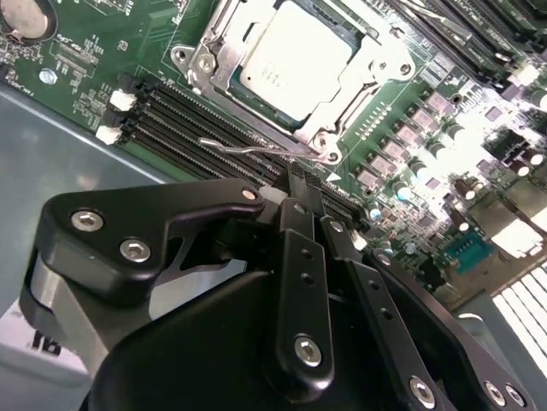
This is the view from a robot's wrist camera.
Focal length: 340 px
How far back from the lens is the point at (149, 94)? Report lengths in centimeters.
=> ~16.4cm
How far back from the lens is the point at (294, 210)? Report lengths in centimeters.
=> ~12.2cm
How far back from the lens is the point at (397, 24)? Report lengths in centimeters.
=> ~15.3cm
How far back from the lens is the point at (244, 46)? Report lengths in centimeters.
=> ~15.4cm
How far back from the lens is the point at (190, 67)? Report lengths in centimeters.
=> ~16.2cm
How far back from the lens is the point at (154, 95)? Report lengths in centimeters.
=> ~16.9cm
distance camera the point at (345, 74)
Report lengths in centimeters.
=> ~16.0cm
